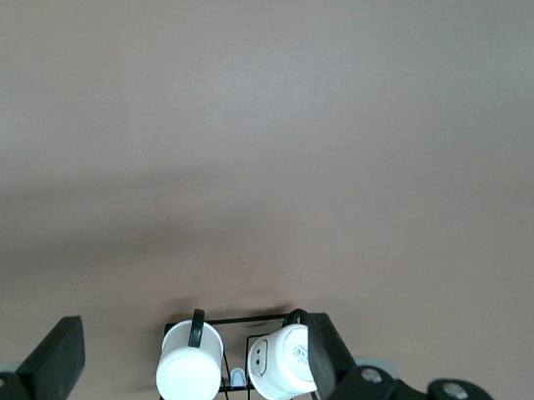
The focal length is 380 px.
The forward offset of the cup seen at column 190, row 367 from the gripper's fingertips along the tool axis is three hundred seven millimetres.
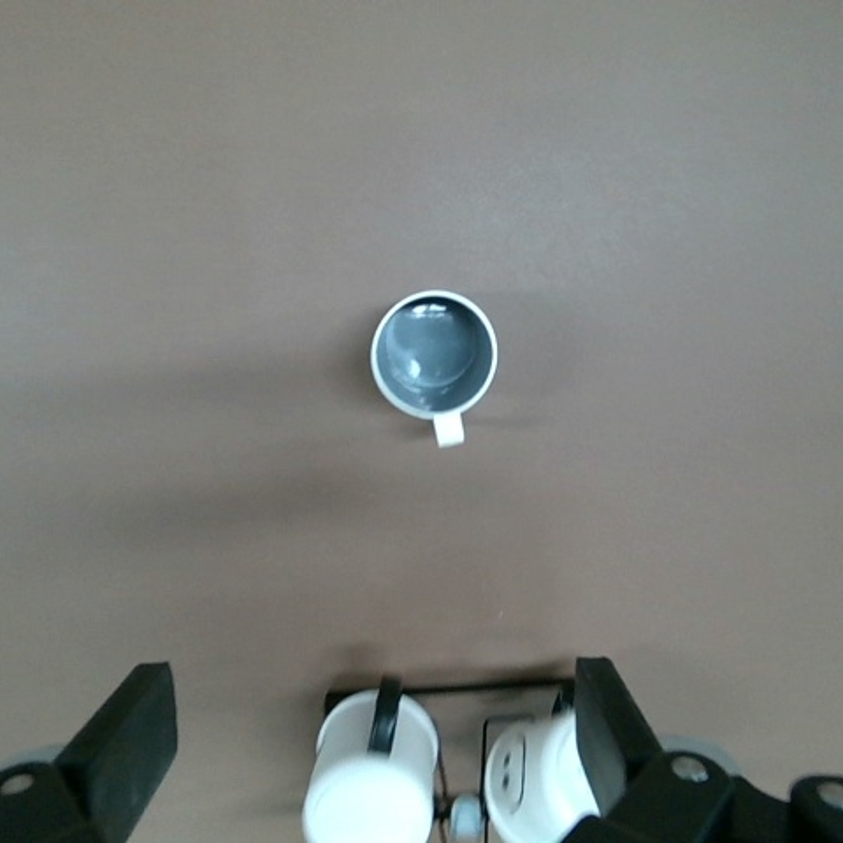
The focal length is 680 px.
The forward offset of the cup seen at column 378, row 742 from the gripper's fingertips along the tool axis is two hundred eighty millimetres.
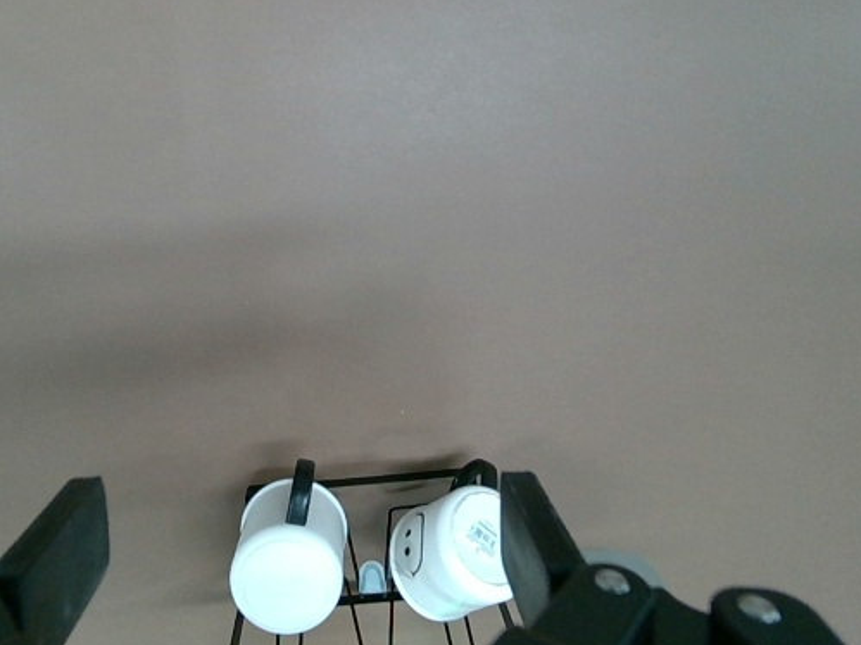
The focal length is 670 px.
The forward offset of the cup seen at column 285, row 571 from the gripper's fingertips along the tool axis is three hundred eleven millimetres.
